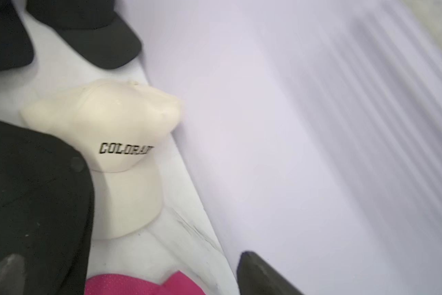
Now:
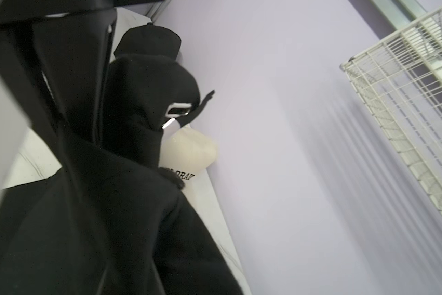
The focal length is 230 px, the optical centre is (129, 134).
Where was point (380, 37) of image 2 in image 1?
out of view
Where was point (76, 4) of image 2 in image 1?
moved
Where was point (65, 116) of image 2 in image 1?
moved
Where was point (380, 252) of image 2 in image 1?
[389, 213]
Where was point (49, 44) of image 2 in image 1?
moved
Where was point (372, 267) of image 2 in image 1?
[377, 233]
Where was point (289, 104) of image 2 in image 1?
[268, 36]
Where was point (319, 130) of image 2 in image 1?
[308, 66]
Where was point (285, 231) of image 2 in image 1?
[269, 199]
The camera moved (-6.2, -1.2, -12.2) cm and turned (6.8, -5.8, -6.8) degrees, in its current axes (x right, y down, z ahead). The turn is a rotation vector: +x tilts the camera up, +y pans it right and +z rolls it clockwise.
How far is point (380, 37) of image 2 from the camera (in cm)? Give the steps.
Same point in image 1: out of view, so can't triangulate
Depth ≈ 35.0 cm
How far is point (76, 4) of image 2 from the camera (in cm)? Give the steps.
Same point in image 1: it moved, so can't triangulate
Depth ≈ 6.5 cm
